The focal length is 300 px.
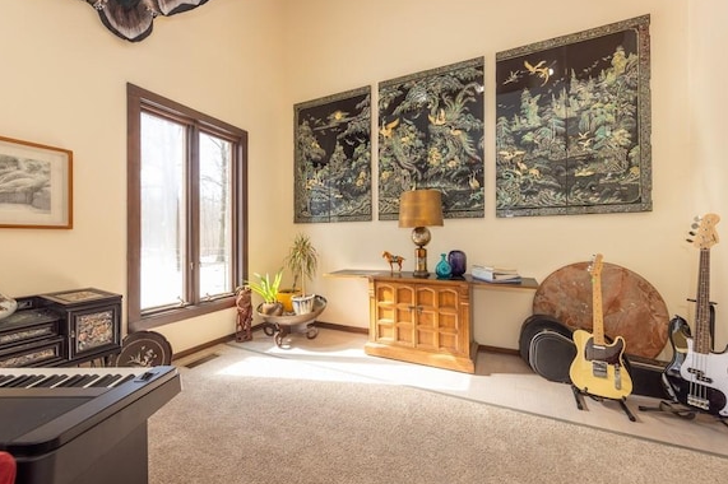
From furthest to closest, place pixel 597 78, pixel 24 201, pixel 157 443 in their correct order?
pixel 597 78
pixel 24 201
pixel 157 443

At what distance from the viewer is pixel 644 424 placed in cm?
193

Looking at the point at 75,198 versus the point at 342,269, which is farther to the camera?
the point at 342,269

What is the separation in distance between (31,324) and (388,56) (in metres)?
4.06

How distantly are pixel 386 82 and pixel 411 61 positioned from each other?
36cm

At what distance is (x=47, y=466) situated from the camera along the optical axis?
2.13 ft

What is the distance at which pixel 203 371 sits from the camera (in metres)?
2.73

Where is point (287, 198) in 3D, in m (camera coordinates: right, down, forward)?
(-1.09, -0.63, 4.28)

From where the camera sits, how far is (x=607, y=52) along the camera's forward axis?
2723mm

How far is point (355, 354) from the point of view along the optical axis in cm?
314

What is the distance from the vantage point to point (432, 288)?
2854 millimetres

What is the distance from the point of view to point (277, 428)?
6.29ft

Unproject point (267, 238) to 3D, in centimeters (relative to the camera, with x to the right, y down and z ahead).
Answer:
(-131, -5, 408)

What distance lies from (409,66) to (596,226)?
2634 mm

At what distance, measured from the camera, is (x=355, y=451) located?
5.63ft

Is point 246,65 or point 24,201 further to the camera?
point 246,65

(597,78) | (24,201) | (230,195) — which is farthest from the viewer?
(230,195)

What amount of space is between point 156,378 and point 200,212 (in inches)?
107

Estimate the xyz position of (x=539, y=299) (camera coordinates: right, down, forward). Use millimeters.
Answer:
(1713, 560, 2952)

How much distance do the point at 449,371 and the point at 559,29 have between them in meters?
3.44

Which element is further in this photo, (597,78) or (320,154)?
(320,154)

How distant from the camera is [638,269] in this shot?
2684mm

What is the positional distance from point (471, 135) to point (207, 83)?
115 inches
